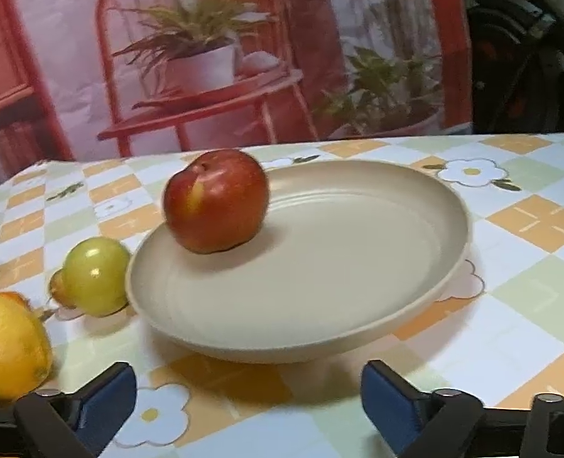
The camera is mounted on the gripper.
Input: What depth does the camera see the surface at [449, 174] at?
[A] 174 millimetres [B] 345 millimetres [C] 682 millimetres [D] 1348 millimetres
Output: [B]
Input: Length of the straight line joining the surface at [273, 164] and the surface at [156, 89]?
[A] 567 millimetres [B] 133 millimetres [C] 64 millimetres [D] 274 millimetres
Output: [A]
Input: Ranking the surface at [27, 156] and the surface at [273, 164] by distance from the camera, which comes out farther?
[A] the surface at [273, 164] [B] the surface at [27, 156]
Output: [B]
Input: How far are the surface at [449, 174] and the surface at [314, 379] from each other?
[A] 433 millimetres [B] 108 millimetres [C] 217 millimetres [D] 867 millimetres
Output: [C]
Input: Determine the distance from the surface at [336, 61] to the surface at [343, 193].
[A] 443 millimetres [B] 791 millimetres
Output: [B]
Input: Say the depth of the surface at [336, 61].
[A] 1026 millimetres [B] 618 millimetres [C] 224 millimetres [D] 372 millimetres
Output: [A]
